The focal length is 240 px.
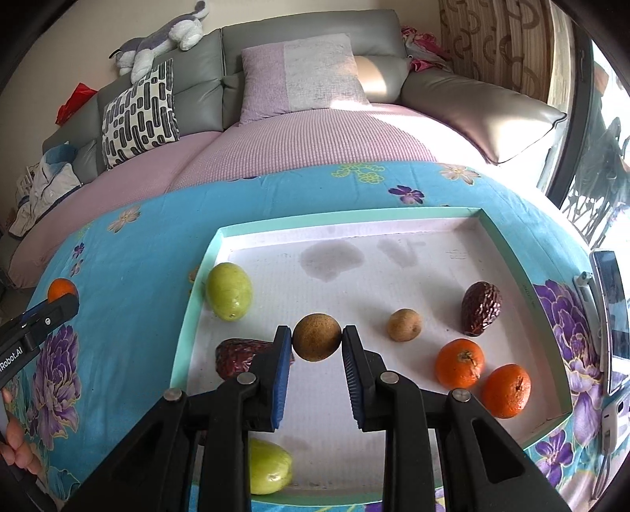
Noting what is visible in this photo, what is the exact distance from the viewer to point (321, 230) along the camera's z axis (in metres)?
0.242

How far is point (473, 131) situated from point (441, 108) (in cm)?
17.4

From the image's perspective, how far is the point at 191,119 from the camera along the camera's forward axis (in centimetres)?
73.6

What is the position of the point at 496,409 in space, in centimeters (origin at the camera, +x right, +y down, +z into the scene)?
(12.2, 9.2, 10.6)

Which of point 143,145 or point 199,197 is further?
point 143,145

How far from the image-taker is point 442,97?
513 mm

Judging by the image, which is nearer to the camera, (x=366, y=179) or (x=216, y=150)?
(x=366, y=179)

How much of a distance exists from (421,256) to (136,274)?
0.341 m

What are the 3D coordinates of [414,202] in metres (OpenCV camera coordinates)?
(0.128, -0.088, 0.281)

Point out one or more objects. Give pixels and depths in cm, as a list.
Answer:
- round brown fruit [316,337]: 11.6 cm
- small brown fruit [404,324]: 15.8 cm

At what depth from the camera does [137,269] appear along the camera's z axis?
261 millimetres

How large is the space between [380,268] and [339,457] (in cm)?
16.2

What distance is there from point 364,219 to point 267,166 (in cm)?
26.0

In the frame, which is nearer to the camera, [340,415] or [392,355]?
[340,415]

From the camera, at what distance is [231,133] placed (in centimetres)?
58.4

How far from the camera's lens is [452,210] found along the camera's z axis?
223mm

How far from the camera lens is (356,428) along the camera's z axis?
134 millimetres

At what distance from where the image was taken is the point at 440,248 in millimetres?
224
